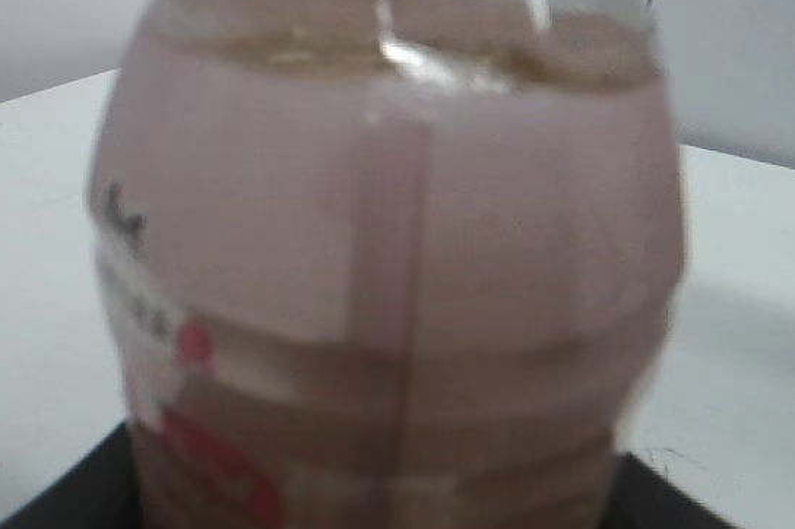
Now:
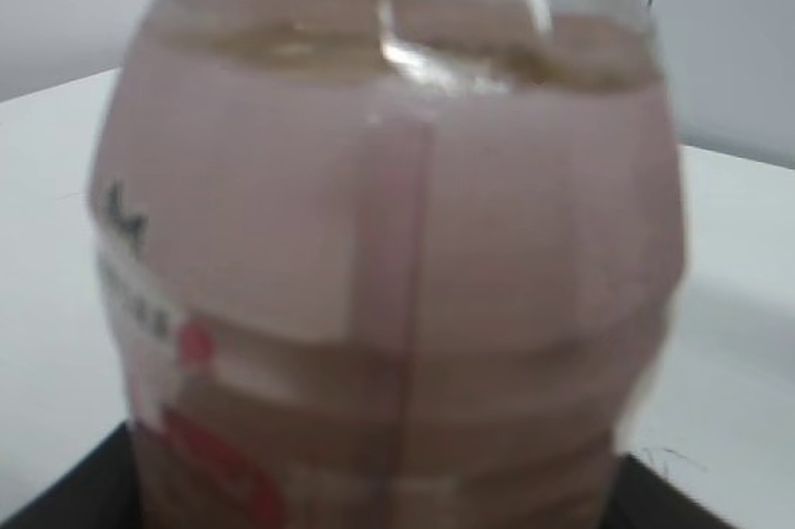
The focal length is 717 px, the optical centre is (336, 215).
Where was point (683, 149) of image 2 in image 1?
[683, 149]
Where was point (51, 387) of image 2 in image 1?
[50, 388]
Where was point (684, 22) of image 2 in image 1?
[684, 21]
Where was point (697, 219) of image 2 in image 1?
[697, 219]
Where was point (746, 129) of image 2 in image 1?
[745, 128]
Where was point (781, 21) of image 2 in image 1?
[780, 20]
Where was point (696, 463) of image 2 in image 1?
[697, 463]
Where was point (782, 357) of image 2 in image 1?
[783, 356]
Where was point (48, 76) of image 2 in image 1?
[47, 77]
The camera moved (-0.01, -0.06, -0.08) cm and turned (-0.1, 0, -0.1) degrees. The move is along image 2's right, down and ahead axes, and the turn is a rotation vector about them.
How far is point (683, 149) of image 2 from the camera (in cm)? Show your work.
In image 1: (683, 149)
Lens distortion: small
Corrected for the turn = (683, 149) rotated by (0.1, 0, 0.1) degrees = (683, 148)
Disparity in y = 148 - 149 = -1 px, too small to triangulate
Depth ≈ 47.6 cm
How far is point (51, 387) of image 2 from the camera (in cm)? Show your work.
In image 1: (50, 388)
Lens distortion: small
Corrected for the turn = (50, 388) rotated by (0.1, 0, 0.1) degrees = (50, 386)
Disparity in x = 50 - 51 = -1 px, too small to triangulate
Depth ≈ 26.0 cm
